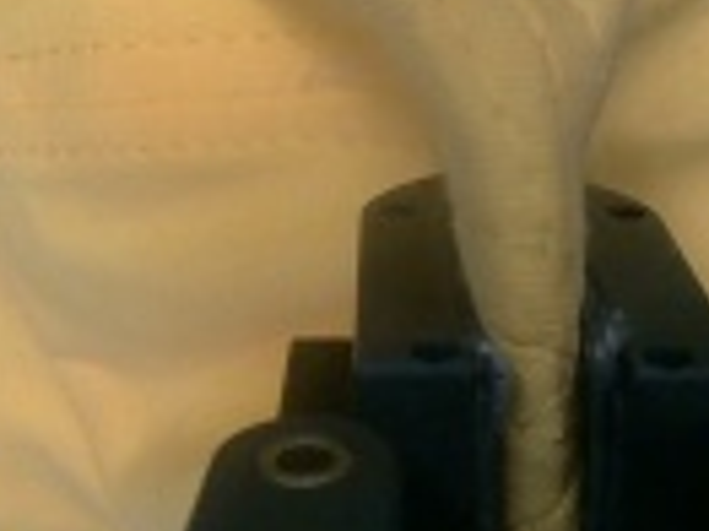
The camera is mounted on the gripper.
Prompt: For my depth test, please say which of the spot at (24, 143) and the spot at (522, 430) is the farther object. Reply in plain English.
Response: Of the spot at (24, 143) and the spot at (522, 430), the camera is farther from the spot at (24, 143).

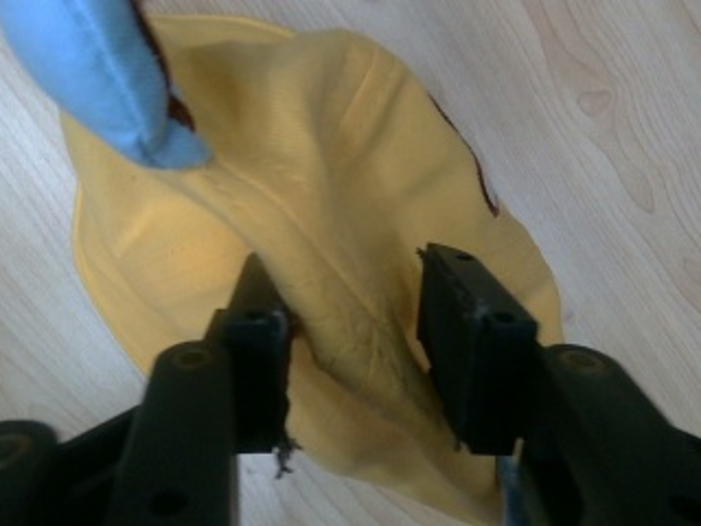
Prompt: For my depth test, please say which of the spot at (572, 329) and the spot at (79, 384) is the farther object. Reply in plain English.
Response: Of the spot at (572, 329) and the spot at (79, 384), the camera is farther from the spot at (572, 329).

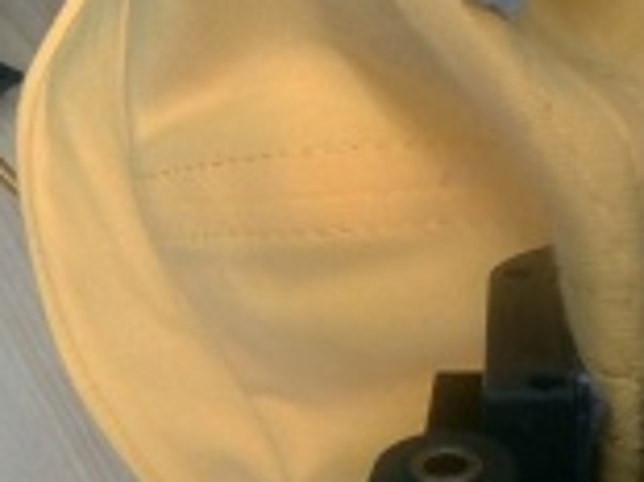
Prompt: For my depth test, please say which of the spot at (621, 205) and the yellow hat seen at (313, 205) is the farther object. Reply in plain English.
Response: Of the spot at (621, 205) and the yellow hat seen at (313, 205), the camera is farther from the yellow hat seen at (313, 205).

